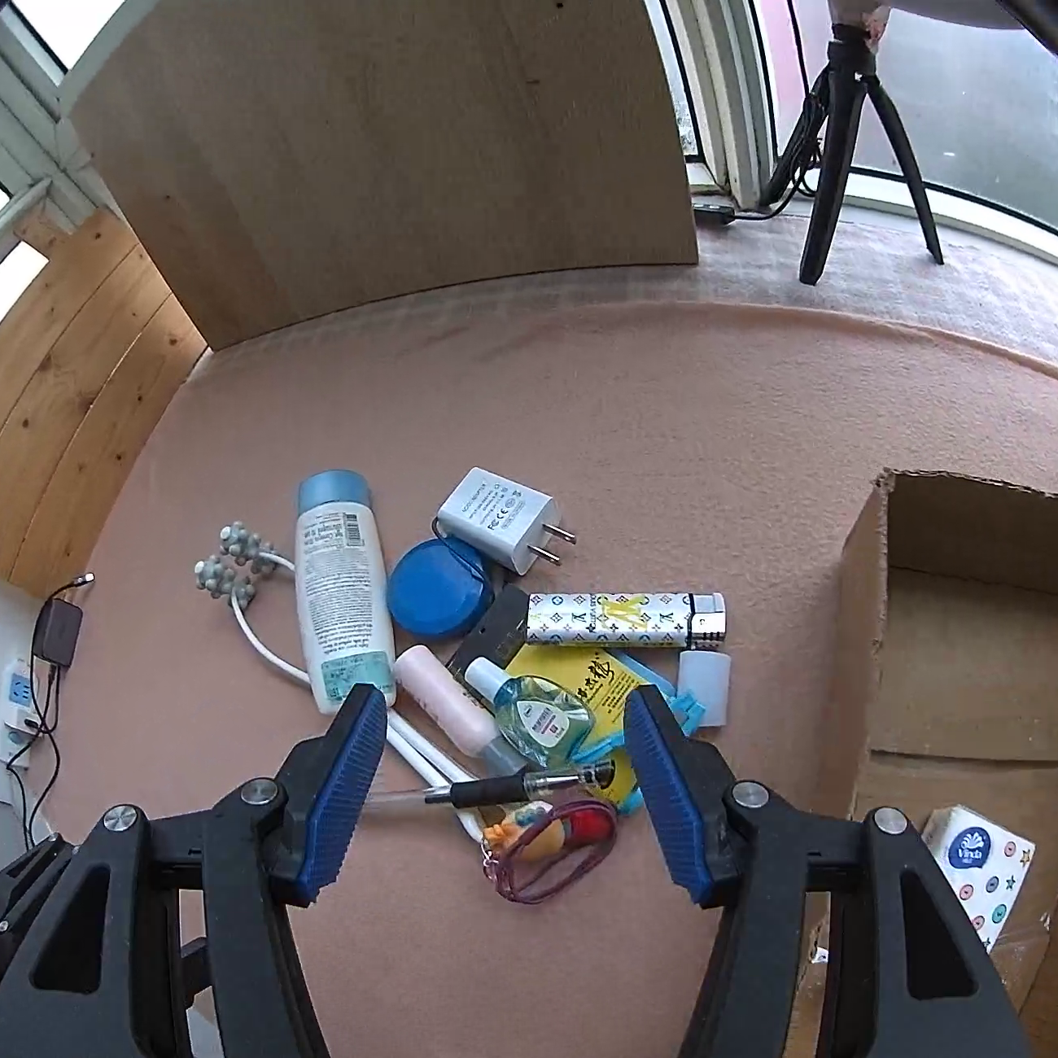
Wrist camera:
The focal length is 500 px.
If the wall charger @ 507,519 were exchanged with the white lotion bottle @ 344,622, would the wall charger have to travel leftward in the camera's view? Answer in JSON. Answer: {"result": "yes"}
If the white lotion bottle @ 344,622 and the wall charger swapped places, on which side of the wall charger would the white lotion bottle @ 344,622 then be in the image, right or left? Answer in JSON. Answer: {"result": "right"}
